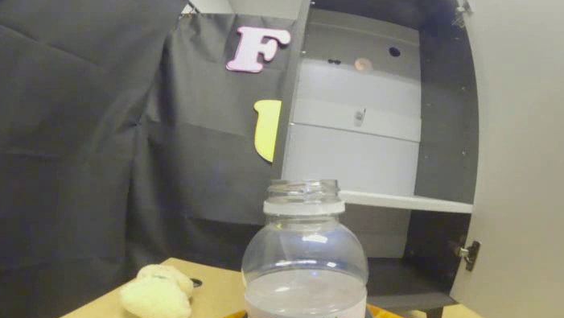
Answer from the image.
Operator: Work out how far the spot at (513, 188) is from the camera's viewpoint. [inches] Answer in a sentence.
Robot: The camera is separated from the spot at (513, 188) by 10.7 inches.
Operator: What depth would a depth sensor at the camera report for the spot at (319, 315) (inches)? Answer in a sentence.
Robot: The z-distance from the camera to the spot at (319, 315) is 3.3 inches.
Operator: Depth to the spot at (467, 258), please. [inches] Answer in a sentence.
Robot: The range from the camera to the spot at (467, 258) is 13.1 inches.
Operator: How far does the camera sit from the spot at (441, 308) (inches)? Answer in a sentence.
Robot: The spot at (441, 308) has a depth from the camera of 13.8 inches.
